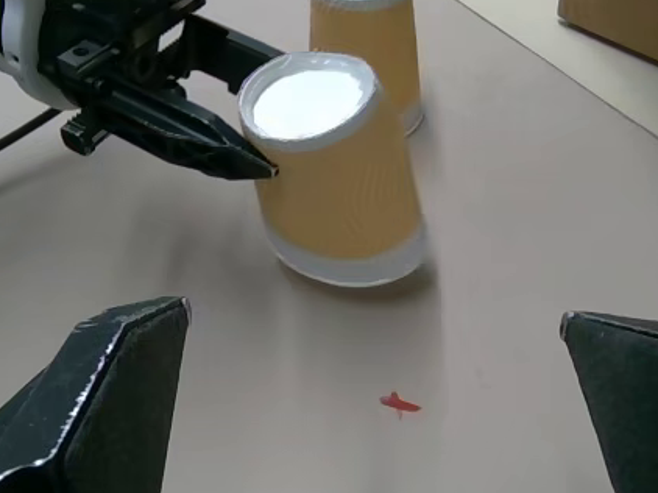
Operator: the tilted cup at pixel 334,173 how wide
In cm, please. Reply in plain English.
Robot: For the tilted cup at pixel 334,173, the width is 6.4 centimetres.
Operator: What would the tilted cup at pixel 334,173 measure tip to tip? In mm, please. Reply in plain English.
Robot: The true length of the tilted cup at pixel 334,173, not its pixel size, is 101 millimetres.
